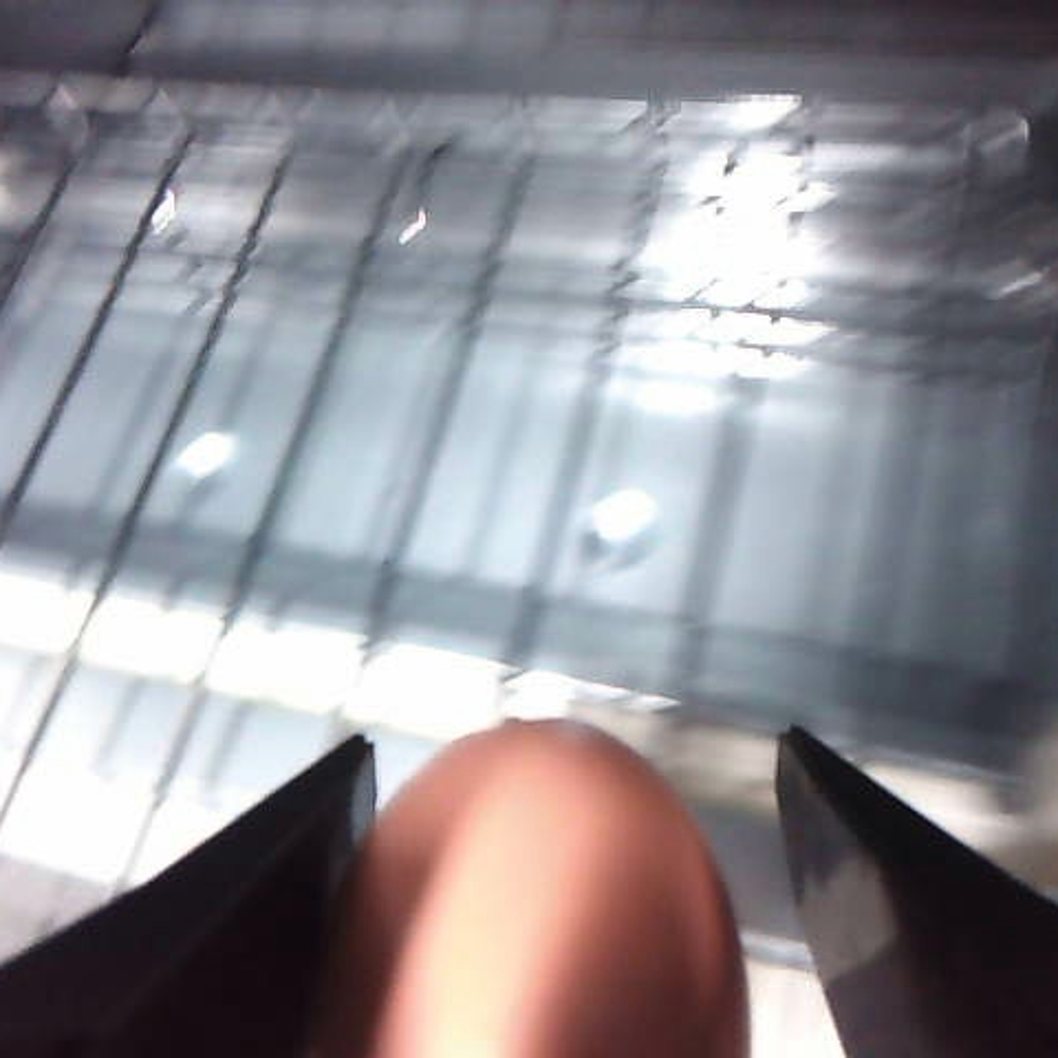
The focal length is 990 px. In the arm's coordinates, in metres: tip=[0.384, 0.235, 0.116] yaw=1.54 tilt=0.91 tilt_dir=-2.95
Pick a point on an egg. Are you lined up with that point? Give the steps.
Egg: pixel (538, 904)
Going straight down, the gripper lands at: (583, 764)
Offset right in the picture ≈ 0.004 m
Offset up in the picture ≈ -0.021 m
Picture right, in the arm's axes = (cos(yaw), sin(yaw)) = (cos(1.54), sin(1.54)) = (0.031, 1.000)
Picture up, in the arm's axes = (-sin(yaw), cos(yaw)) = (-1.000, 0.031)
Move = offset right × picture right + offset up × picture up = 0.004 × (0.031, 1.000) + (-0.021) × (-1.000, 0.031) = (0.021, 0.003) m
New position = tip + move = (0.384, 0.235) + (0.021, 0.003) = (0.405, 0.238) m
Length of the move = √(0.021² + 0.003²) = 0.021 m
Lined up (within 0.02 m)? 0.021 ≥ 0.02, so no
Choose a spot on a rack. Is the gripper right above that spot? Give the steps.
Rack: pixel (296, 488)
Going straight down, the gripper lands at: (583, 764)
Offset right in the picture ≈ -0.090 m
Offset up in the picture ≈ 0.091 m
Picture right, in the arm's axes = (cos(yaw), sin(yaw)) = (cos(1.54), sin(1.54)) = (0.031, 1.000)
Picture up, in the arm's axes = (-sin(yaw), cos(yaw)) = (-1.000, 0.031)
Move = offset right × picture right + offset up × picture up = -0.090 × (0.031, 1.000) + 0.091 × (-1.000, 0.031) = (-0.094, -0.087) m
New position = tip + move = (0.384, 0.235) + (-0.094, -0.087) = (0.290, 0.148) m
Length of the move = √((-0.094)² + (-0.087)²) = 0.128 m
Lined up (within 0.02 m)? 0.128 ≥ 0.02, so no
